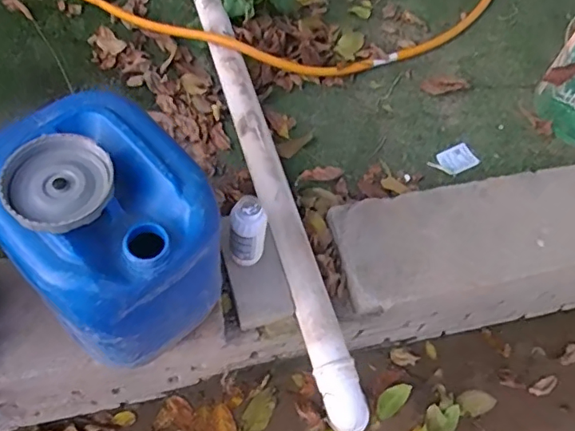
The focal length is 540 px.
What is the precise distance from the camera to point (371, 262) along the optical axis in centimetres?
112.4

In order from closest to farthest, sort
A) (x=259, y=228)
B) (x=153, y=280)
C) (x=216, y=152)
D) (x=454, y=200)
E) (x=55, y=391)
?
(x=153, y=280) < (x=259, y=228) < (x=55, y=391) < (x=454, y=200) < (x=216, y=152)

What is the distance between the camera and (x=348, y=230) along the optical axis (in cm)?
116.8

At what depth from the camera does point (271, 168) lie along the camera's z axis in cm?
121.0

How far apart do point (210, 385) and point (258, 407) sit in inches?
5.56

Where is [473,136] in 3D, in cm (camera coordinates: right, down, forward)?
(48.7, -20.8, 141.6)

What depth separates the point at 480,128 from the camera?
4.689 feet

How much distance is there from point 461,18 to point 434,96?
33.3 centimetres

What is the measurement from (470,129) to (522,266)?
43.8 cm

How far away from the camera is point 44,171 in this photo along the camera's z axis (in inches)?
27.24

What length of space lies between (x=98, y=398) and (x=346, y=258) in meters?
0.674

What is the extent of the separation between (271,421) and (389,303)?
50.7 centimetres

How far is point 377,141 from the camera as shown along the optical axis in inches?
54.64

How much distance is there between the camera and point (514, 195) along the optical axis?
1237mm

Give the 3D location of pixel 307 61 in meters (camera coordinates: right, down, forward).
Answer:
(0.053, -0.420, 1.459)

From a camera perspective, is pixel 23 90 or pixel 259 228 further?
pixel 23 90

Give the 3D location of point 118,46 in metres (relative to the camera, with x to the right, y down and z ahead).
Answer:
(-0.477, -0.477, 1.497)

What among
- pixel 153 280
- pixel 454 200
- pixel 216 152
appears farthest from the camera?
pixel 216 152

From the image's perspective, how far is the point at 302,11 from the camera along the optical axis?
5.317ft

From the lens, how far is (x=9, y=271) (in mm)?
1026

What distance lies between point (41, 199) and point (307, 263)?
561 mm
